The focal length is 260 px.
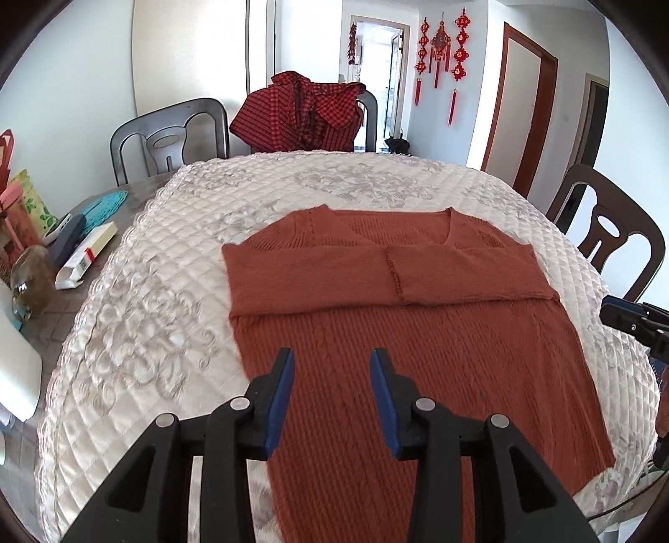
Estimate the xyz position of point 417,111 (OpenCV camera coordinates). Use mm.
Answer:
(1107, -2232, 2568)

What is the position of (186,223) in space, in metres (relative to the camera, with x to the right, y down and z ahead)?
(-0.205, -0.091, 0.319)

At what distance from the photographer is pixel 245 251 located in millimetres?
257

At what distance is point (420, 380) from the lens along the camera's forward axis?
0.537 feet

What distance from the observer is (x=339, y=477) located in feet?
0.39

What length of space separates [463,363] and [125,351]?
286 millimetres

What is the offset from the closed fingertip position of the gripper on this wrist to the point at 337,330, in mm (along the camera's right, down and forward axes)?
(6, -2, 64)

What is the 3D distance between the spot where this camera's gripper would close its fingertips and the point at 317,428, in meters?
0.05

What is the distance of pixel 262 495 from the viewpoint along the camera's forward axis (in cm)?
11.2

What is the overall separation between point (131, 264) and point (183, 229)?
0.09 meters

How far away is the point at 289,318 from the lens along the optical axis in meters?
0.20

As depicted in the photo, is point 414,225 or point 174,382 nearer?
point 174,382

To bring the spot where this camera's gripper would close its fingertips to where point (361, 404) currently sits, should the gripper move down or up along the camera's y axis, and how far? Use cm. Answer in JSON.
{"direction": "down", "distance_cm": 4.0}

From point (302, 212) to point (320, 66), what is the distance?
1.81 meters

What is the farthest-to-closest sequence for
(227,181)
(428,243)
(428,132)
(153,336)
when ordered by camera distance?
(428,132) → (227,181) → (428,243) → (153,336)

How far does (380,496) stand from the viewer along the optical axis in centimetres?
10.9

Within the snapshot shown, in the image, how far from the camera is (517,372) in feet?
0.53

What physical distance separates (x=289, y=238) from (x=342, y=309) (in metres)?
0.11

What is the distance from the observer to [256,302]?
20.0cm

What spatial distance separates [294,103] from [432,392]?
32.61 inches

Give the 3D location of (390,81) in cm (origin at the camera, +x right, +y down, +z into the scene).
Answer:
(88.0, -300.8, 279.6)

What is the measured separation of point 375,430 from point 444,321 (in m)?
0.11

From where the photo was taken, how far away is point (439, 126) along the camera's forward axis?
222.8 cm

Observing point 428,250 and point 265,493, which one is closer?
point 265,493

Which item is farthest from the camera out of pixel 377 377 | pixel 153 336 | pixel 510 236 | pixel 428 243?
pixel 510 236

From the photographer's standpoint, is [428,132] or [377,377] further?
[428,132]

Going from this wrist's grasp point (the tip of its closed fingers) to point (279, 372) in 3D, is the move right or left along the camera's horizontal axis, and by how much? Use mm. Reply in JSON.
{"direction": "left", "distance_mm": 20}
